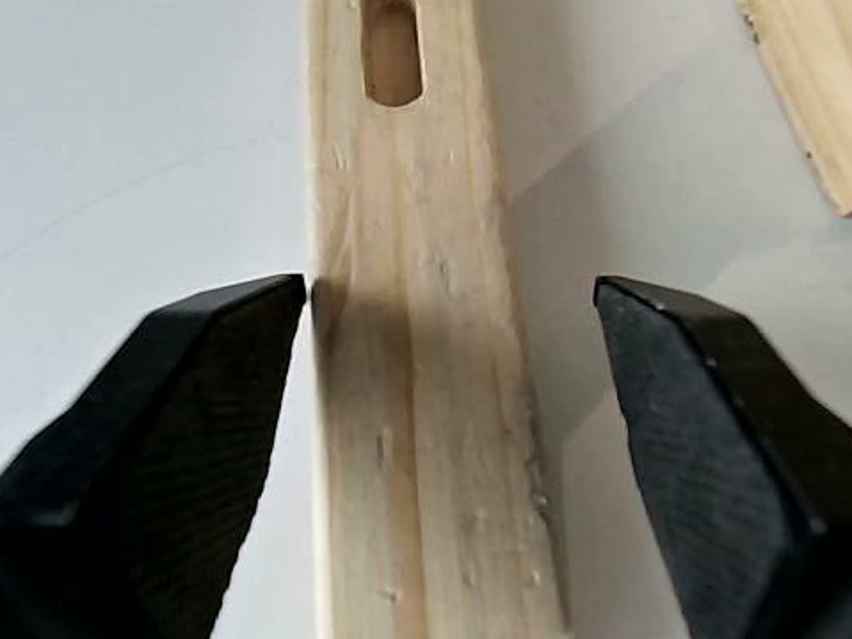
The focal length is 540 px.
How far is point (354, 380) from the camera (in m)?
0.090
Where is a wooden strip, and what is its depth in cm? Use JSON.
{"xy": [438, 531], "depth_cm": 8.3}
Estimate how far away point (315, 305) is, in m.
0.096
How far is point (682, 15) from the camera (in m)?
0.154
